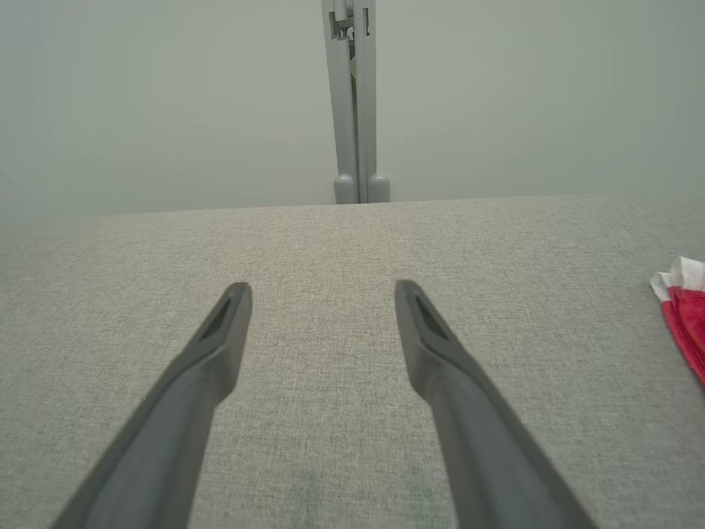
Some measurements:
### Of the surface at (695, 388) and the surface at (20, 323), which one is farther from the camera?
surface at (20, 323)

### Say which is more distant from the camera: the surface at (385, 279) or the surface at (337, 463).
surface at (385, 279)

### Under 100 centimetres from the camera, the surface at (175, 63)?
Yes.

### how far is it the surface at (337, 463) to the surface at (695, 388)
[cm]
18.5

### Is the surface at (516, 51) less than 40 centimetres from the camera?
No.

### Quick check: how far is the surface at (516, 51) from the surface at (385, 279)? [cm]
48.5

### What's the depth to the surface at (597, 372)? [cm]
20.4

